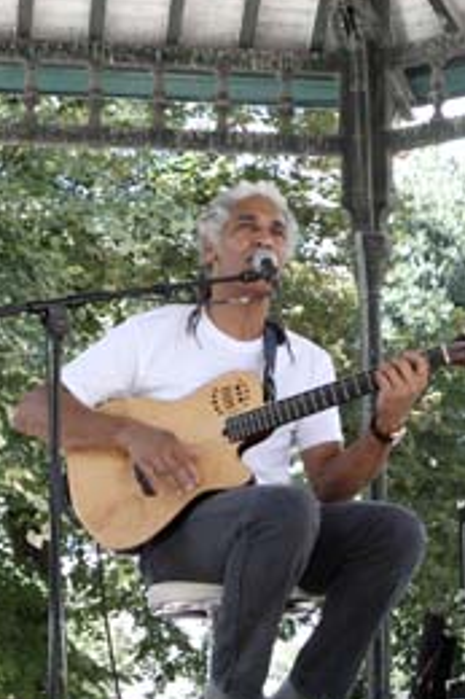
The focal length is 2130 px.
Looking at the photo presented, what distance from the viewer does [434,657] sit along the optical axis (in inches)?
260

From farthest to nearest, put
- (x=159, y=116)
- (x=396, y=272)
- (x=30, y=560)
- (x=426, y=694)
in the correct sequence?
(x=396, y=272), (x=30, y=560), (x=159, y=116), (x=426, y=694)

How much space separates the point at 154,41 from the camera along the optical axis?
314 inches

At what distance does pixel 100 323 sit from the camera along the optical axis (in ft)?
50.8

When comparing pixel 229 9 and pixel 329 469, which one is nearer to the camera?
pixel 329 469

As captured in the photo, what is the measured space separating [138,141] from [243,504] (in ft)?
11.9

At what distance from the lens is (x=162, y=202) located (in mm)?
15452

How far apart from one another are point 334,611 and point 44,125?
145 inches

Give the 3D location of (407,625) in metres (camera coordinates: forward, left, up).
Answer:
(18.77, -1.53, -2.42)

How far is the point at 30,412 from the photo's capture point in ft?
15.9

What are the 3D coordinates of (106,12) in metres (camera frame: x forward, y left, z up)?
(7.92, 0.47, 1.26)

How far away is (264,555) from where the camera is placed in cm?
422

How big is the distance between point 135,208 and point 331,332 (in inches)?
88.1

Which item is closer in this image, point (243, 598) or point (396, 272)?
point (243, 598)

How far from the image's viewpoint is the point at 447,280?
72.1 ft

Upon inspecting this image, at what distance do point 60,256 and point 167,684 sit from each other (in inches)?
201

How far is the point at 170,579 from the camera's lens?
4.53 meters

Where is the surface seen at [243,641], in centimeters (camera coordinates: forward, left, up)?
(419, -2, -57)

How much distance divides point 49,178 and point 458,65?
798cm

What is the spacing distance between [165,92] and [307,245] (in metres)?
9.19

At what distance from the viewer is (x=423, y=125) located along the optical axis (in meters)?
7.76

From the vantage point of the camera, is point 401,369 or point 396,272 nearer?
point 401,369

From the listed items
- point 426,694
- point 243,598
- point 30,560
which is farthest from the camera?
point 30,560
